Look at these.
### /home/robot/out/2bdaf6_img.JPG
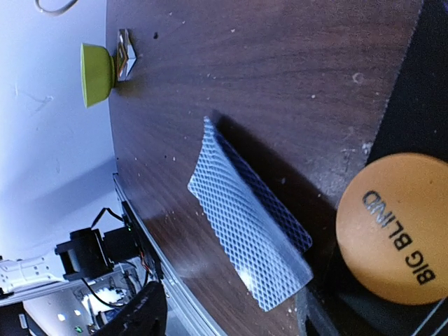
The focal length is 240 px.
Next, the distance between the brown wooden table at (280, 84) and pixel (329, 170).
3.8 cm
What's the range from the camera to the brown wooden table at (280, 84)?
8.8 cm
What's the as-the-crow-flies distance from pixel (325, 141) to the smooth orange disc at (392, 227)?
3.7 cm
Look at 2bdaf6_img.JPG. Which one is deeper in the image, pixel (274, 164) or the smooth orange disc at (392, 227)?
pixel (274, 164)
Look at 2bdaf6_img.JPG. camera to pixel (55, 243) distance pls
52.3 cm
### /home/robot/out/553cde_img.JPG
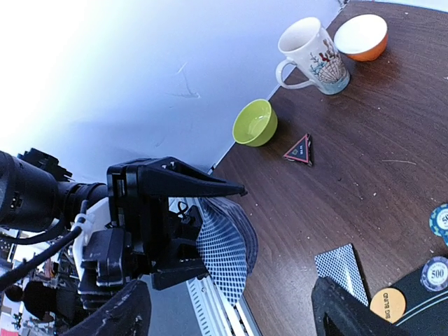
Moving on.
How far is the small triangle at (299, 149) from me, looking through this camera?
43.5 cm
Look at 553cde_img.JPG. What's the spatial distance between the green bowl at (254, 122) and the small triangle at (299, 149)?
15.5 cm
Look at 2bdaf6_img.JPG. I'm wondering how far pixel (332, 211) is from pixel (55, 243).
71.2 cm
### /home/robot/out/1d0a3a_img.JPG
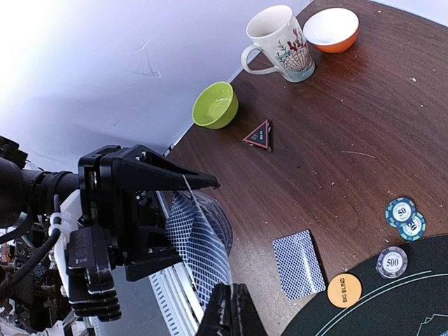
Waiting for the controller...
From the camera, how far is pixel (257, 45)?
37.6 cm
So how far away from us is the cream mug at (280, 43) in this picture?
35.8 cm
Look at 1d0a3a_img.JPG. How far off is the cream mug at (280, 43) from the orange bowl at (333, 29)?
16.4 cm
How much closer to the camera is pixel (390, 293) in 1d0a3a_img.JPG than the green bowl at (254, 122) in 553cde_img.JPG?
32.4 cm
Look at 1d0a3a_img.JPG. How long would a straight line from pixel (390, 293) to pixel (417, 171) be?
17.2 cm
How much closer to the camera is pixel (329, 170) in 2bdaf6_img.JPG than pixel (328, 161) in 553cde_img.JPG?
30.9 cm
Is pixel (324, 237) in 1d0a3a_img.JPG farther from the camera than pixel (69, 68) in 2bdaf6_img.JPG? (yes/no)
no
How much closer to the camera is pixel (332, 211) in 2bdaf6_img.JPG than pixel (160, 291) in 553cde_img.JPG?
50.8 cm
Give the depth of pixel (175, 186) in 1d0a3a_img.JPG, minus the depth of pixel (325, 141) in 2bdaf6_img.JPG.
8.9 cm
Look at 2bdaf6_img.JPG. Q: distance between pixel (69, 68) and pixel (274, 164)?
51.9 cm
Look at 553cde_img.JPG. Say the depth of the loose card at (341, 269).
29.3 cm
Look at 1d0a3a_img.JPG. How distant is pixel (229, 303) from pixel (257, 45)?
39.9 cm
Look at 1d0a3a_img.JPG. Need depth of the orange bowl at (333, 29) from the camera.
40.9 cm
